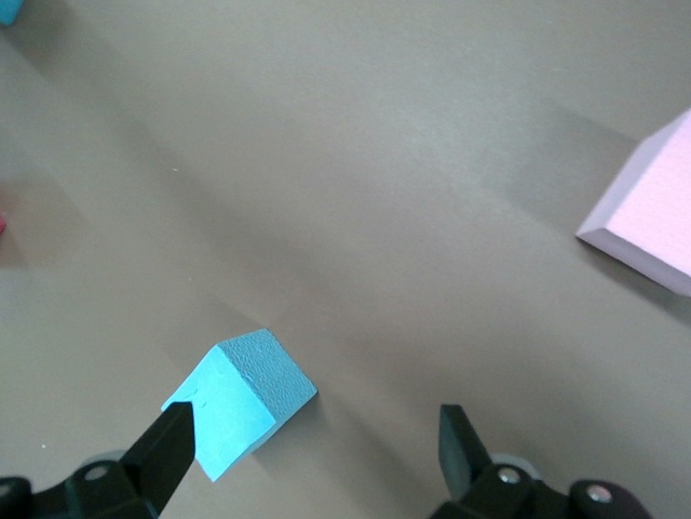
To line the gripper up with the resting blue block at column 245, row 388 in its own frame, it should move 4.9 cm left and 2.6 cm down.
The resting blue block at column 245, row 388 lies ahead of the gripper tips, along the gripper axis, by 8.2 cm.
